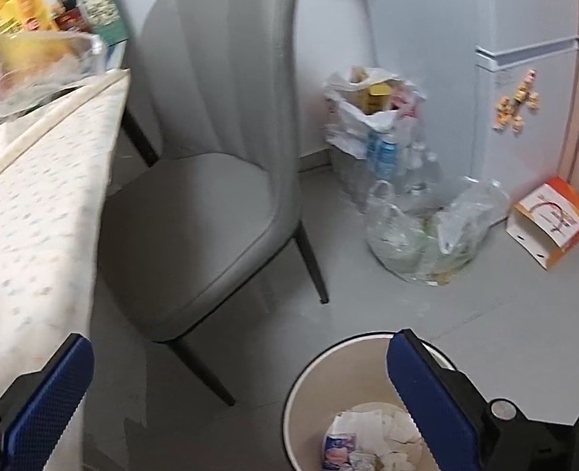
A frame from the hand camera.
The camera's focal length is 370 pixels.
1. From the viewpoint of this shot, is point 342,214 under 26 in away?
no
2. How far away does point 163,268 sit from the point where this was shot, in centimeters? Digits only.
63.2
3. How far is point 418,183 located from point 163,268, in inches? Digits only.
29.4
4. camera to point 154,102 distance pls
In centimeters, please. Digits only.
80.8
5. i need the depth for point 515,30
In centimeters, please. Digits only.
62.5
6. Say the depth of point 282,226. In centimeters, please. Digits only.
66.6
